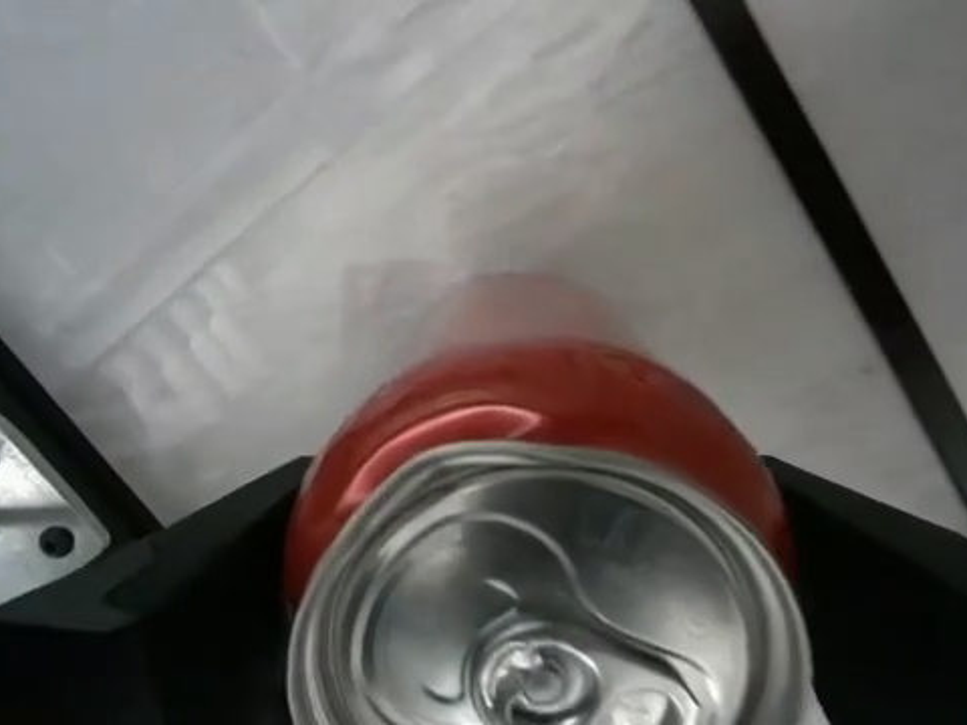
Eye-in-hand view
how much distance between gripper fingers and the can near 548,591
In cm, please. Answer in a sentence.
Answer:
The can near 548,591 is located 3.2 cm from the end effector's fingertips.
